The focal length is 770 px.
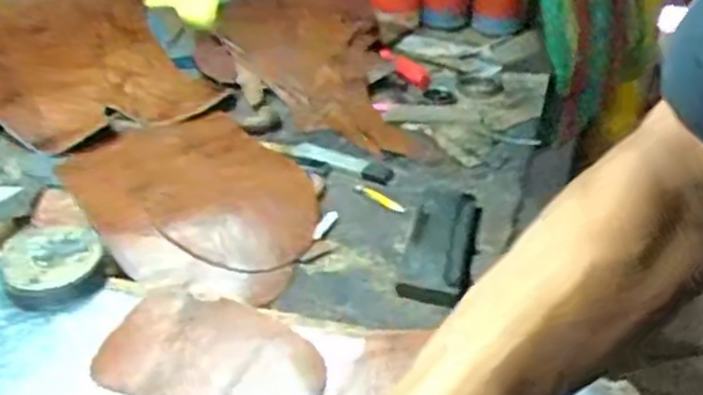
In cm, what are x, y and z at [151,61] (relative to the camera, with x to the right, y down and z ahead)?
(-25.4, -17.2, 97.7)

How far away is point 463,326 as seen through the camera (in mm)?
343

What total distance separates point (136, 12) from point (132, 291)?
1.940 feet

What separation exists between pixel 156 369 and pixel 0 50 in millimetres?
658

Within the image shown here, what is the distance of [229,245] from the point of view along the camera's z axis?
658 mm

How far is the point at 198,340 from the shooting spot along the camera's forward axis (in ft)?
1.797

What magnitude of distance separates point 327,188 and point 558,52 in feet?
1.502

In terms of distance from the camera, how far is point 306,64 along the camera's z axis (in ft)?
3.123

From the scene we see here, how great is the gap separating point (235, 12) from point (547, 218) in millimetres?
834

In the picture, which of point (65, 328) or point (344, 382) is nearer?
point (344, 382)

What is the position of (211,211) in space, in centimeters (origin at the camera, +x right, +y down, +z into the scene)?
(-12.4, 1.3, 68.7)

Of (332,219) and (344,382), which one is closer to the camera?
(344,382)

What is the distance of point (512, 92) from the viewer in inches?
37.56

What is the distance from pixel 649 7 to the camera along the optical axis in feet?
3.760

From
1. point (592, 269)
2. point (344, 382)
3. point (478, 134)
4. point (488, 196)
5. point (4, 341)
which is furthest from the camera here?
point (478, 134)

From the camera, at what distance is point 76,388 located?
0.520 meters

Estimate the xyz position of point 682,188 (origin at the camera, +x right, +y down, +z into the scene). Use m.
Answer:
(0.148, -0.004, 0.340)

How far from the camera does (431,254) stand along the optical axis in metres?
0.654

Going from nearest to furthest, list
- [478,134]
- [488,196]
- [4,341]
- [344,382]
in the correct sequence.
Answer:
1. [344,382]
2. [4,341]
3. [488,196]
4. [478,134]

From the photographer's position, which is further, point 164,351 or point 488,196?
point 488,196

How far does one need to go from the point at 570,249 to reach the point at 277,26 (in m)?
0.760

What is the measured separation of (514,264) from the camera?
0.362 m

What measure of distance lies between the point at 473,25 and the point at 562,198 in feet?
2.579
